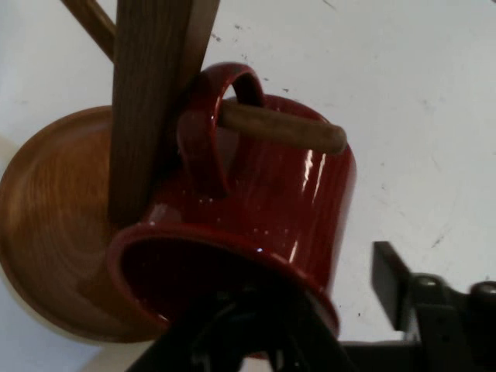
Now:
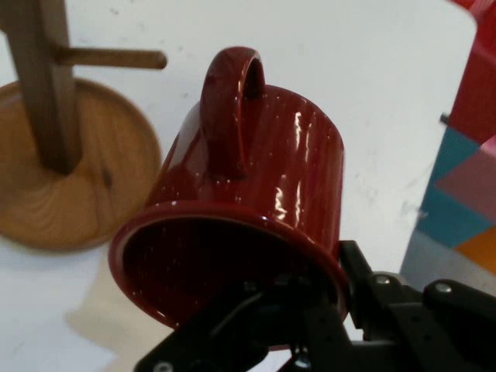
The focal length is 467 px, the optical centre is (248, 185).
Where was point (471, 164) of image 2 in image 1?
out of view
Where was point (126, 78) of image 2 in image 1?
hidden
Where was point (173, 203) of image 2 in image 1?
moved
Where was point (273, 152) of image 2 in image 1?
moved
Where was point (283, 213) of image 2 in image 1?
moved
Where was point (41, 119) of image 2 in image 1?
[124, 174]
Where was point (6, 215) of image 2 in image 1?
[53, 282]
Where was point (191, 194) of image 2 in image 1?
moved
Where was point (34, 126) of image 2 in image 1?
[111, 179]
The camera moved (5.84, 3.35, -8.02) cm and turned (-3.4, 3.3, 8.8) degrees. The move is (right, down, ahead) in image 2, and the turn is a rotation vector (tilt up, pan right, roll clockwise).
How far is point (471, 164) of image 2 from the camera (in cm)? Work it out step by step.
Same point in image 1: out of view, so can't triangulate
Depth ≈ 90.1 cm
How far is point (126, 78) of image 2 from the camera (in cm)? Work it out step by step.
Same point in image 1: hidden, so can't triangulate
Depth ≈ 42.2 cm
